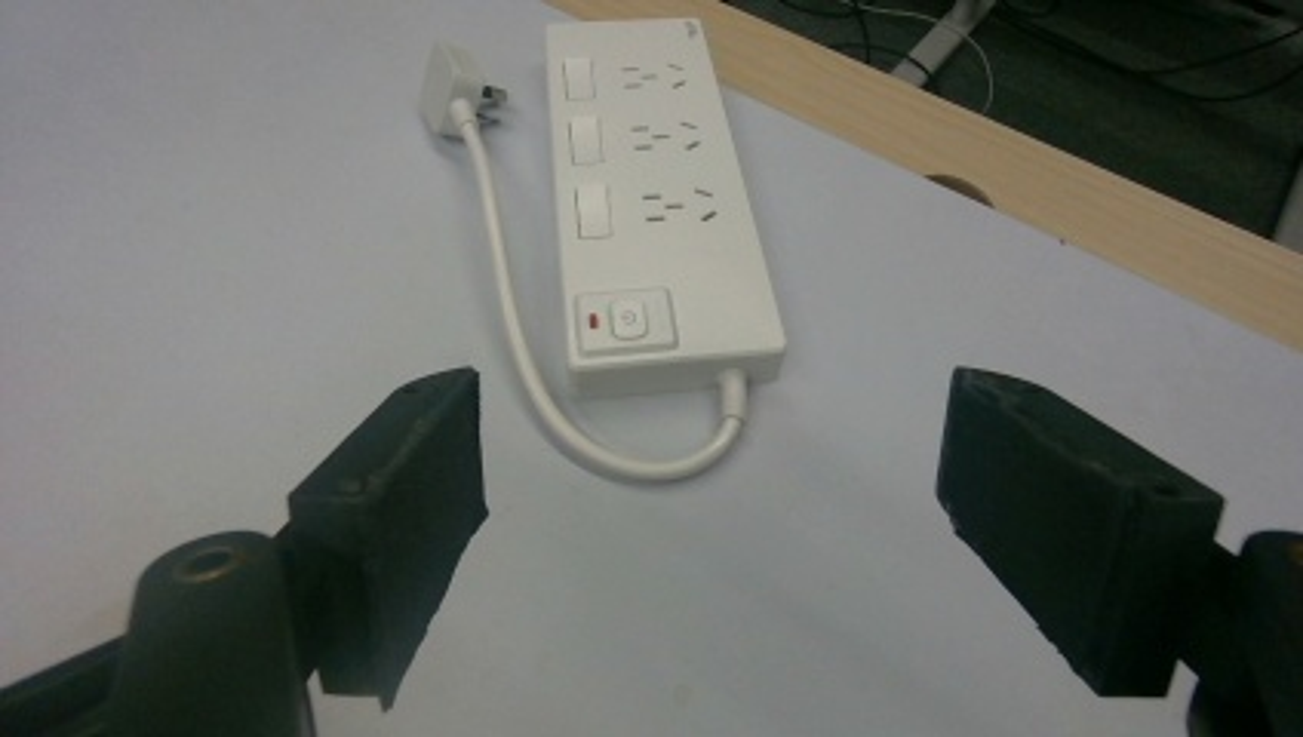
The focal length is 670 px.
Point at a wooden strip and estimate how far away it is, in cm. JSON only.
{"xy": [1206, 259], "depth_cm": 34.8}
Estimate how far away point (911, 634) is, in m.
0.230
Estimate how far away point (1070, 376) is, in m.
0.285
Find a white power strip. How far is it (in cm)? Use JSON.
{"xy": [671, 311], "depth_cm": 26.2}
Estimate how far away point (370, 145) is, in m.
0.337
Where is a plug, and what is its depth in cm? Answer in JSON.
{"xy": [453, 78], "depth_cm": 31.1}
